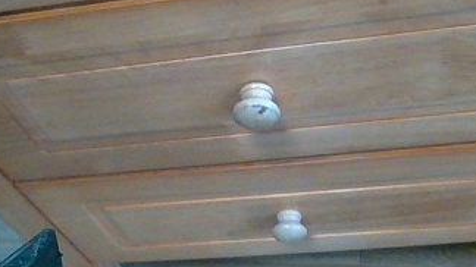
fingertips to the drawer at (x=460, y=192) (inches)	13
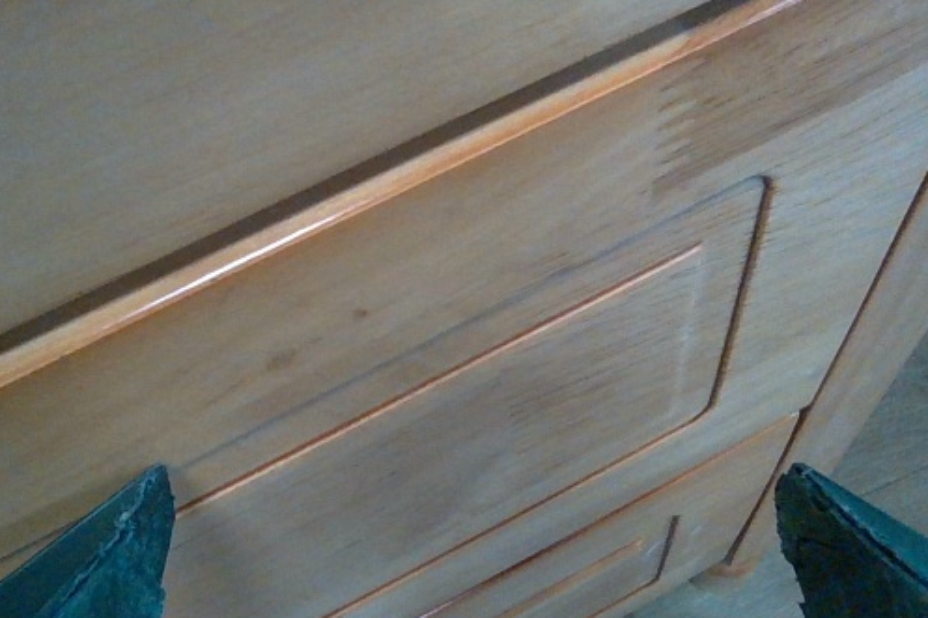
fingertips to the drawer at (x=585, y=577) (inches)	6
